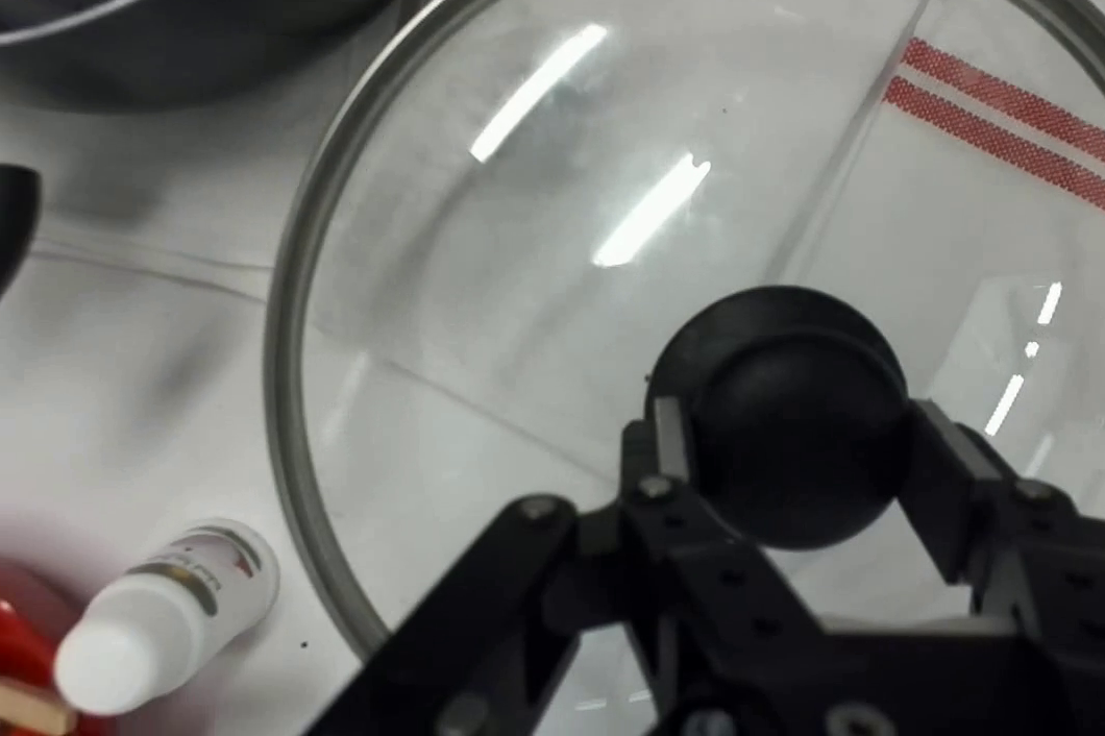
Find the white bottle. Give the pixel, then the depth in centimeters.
(175, 610), 23.9 cm
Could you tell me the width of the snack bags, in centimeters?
not in frame
